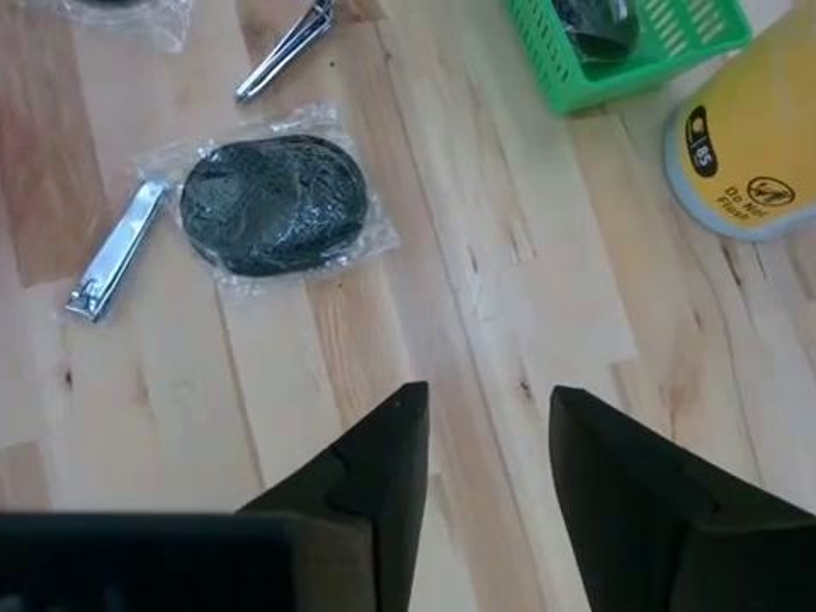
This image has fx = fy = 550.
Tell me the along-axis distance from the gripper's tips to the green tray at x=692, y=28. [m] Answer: 0.272 metres
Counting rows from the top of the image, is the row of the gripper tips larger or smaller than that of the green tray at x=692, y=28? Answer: Larger
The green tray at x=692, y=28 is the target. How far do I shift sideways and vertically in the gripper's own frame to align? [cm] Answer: Right 14.2 centimetres, then up 9.8 centimetres
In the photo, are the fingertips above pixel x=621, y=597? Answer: Yes
